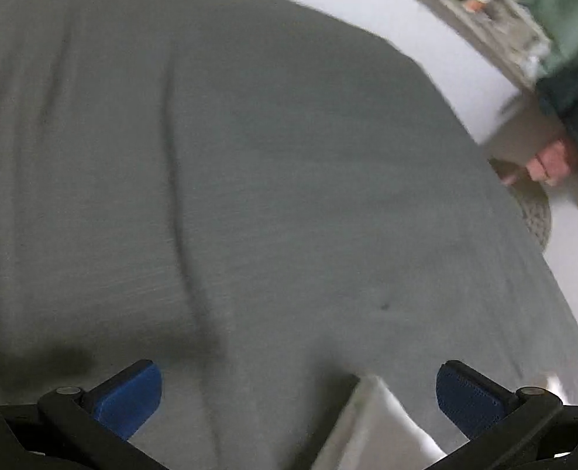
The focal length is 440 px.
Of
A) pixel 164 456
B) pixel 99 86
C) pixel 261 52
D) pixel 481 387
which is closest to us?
pixel 481 387

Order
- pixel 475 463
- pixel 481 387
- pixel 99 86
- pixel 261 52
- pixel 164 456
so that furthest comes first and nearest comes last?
1. pixel 261 52
2. pixel 99 86
3. pixel 164 456
4. pixel 481 387
5. pixel 475 463

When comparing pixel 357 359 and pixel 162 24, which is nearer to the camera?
pixel 357 359

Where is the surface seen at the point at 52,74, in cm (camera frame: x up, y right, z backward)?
(8.7, -12.5, -19.9)

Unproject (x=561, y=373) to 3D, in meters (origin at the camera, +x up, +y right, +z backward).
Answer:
(-0.164, 0.336, -0.445)

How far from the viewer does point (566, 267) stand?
173.6 centimetres

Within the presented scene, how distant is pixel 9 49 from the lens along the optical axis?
0.187 meters

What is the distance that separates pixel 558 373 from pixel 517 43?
124.6 cm

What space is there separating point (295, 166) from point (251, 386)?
0.509 feet

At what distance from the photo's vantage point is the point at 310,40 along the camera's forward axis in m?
0.441

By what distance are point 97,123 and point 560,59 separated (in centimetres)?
159.4

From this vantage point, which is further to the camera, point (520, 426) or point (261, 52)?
point (261, 52)

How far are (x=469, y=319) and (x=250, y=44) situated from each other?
0.970 feet

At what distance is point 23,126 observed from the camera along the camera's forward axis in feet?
0.568

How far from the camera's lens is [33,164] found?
0.168m

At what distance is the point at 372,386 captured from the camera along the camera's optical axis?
0.226 meters

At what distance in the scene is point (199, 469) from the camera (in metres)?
0.145

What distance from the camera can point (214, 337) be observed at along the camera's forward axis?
182 millimetres

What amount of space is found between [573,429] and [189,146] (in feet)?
0.709

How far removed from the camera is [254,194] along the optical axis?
0.246 m

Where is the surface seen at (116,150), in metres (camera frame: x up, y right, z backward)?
(0.042, -0.084, -0.202)

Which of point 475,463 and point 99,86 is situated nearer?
point 475,463

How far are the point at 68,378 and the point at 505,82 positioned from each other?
154.7cm
